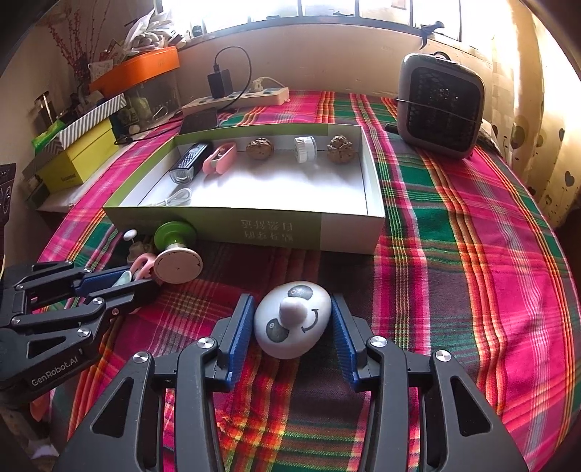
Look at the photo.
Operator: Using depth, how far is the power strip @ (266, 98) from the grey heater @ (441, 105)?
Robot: 12.8 in.
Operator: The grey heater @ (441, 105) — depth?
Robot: 7.2 in.
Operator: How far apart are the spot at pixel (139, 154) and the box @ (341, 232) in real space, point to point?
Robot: 15.5 in.
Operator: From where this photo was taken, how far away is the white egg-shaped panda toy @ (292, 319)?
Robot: 3.9 in.
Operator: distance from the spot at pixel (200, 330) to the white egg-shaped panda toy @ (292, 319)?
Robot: 2.5 in.
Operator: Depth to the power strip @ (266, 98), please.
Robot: 14.9 in.
